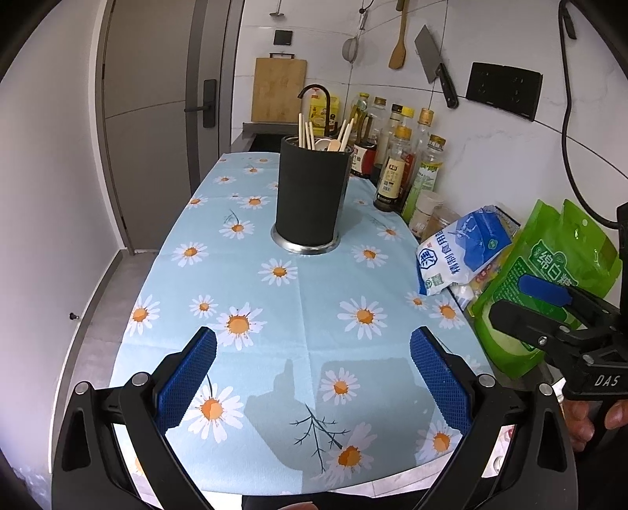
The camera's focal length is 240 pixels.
Could you estimate how far the point at [304, 101] is from the camera in cm?
Maybe 105.4 centimetres.

dist the point at [377, 167] to the point at [226, 438] in cm?
67.7 centimetres

Assess if the point at [226, 438] is at a larger distance from the camera than the point at [436, 119].
No.

What depth would a depth sensor at the camera report for the point at [293, 64] in cm?
Around 90.9 centimetres.

Quick one: the point at [254, 81] nearer the lens than the point at [360, 114]?
No.

How far is the point at [377, 167] from me, looking through this camera in cm?
Looks like 62.7 centimetres.

how far apart the point at [304, 101] and the point at [293, 64]
Give it in cm.
21.7 centimetres or so.

